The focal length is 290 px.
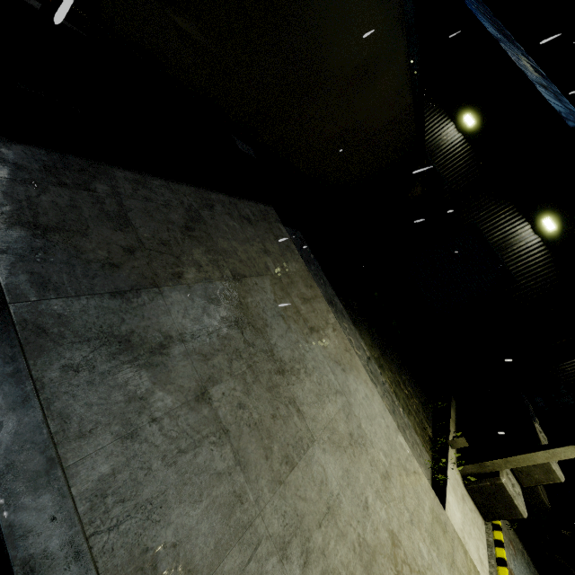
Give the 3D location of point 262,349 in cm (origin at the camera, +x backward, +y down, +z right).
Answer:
(-396, 86, -34)

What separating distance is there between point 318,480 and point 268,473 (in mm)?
842

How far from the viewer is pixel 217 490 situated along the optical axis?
8.43 feet

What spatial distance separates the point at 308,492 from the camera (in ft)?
10.8

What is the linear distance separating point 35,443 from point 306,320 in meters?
3.94

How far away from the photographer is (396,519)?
13.9 feet

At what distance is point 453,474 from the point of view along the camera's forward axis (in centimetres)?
720

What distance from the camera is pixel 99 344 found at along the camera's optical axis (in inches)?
96.8

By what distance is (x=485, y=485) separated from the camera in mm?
7051

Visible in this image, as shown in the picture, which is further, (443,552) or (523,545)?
(523,545)

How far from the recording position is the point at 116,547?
1.91 m

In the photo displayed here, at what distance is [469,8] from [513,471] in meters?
11.2

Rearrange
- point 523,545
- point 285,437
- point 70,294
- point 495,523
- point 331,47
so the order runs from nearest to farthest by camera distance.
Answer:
point 70,294
point 285,437
point 331,47
point 495,523
point 523,545

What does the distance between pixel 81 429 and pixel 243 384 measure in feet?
5.42

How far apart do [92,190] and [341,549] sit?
16.1ft

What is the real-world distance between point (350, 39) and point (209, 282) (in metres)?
3.66

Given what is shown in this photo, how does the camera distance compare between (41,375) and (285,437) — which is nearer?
(41,375)

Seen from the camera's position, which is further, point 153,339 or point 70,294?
point 153,339

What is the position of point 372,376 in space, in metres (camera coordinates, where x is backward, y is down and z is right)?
(-7.48, 2.33, 2.21)

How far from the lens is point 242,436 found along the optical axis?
9.96ft

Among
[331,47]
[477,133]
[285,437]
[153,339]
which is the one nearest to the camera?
[153,339]

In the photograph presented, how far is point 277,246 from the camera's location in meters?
5.86

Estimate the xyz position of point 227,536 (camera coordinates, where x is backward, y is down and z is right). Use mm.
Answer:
(-2441, 2117, -507)
